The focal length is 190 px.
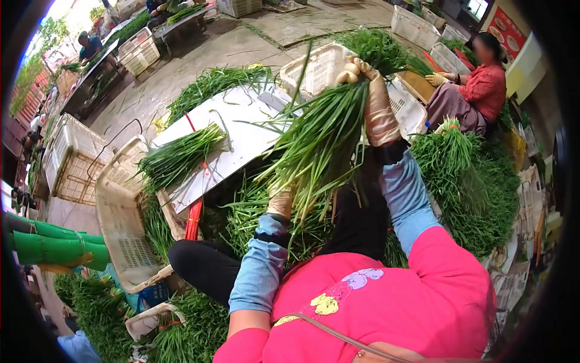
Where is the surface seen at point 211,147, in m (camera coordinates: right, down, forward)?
(-0.280, -0.090, 0.664)

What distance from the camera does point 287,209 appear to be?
44.3 centimetres

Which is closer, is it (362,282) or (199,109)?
(362,282)

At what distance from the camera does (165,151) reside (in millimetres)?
635

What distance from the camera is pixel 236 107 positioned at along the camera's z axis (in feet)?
2.555

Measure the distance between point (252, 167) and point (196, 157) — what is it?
0.223m

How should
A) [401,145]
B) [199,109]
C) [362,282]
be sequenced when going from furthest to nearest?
[199,109], [401,145], [362,282]

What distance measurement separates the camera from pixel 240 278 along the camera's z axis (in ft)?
1.130

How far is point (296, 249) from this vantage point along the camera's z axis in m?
0.600

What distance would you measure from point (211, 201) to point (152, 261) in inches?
24.44

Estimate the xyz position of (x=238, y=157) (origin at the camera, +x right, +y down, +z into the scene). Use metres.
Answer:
(-0.178, -0.052, 0.693)

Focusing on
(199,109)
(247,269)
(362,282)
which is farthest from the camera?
(199,109)

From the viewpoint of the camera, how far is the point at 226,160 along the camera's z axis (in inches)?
27.20

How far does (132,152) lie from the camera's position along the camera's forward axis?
0.763 m

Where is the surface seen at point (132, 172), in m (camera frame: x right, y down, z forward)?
(-0.961, 0.007, 0.876)

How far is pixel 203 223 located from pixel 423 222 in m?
0.946

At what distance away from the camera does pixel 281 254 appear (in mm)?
415

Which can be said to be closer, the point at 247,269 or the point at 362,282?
the point at 362,282

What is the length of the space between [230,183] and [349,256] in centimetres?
50.1

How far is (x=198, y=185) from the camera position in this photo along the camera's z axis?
648mm

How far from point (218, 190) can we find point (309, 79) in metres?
0.800

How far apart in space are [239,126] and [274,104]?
180 millimetres
